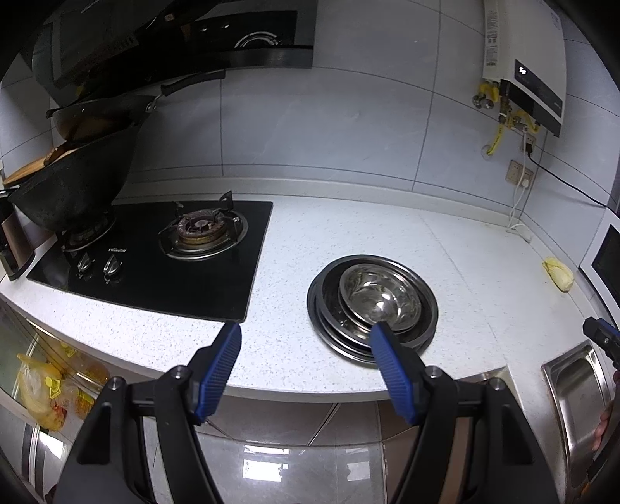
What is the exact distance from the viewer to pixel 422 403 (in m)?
0.061

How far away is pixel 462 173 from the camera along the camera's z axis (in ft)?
2.062

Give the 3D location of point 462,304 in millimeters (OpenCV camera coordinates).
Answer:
(298, 81, 385)

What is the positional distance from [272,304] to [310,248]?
0.165 metres

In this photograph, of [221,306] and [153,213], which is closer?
[221,306]

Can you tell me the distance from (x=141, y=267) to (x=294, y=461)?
90.4 centimetres

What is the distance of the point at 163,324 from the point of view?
0.306 meters

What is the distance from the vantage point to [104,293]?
0.325 meters

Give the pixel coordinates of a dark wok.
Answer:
(73,190)

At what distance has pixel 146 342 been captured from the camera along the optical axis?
275 mm

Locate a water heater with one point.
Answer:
[531, 81]

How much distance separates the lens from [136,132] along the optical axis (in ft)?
1.298

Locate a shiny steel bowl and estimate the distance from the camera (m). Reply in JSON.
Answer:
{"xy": [379, 296], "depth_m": 0.368}

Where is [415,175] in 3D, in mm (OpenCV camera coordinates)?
(333, -265, 650)

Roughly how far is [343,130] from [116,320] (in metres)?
0.677

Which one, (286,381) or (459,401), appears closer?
(459,401)

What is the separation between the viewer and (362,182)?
67.1 cm

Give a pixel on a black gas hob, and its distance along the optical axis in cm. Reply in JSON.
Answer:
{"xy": [162, 264], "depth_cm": 40.3}

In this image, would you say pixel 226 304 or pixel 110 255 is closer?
pixel 226 304

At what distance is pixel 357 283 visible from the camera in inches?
14.04

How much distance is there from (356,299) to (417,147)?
1.718ft
